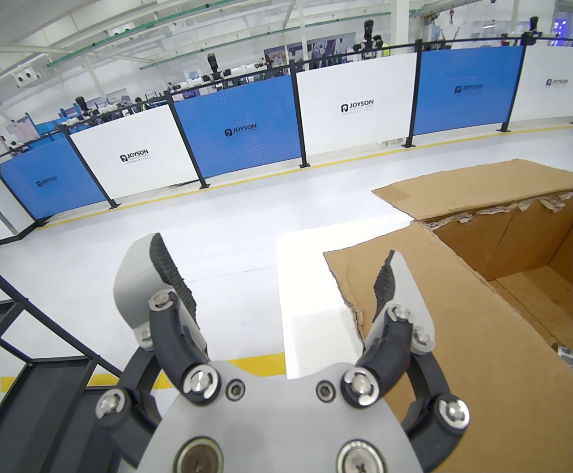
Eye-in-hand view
Prompt: distance from the spot at (74, 162) to the spot at (71, 254)?
A) 1.4m
B) 0.7m
C) 1.0m
Response: A)

Prompt: distance from the spot at (324, 69) to the spot at (425, 53)?
A) 1.2m
B) 0.1m
C) 0.6m
D) 0.3m
Response: A)

Prompt: distance from the spot at (432, 75) to the spot at (148, 138)?
A) 0.8m
B) 3.5m
C) 1.6m
Response: B)

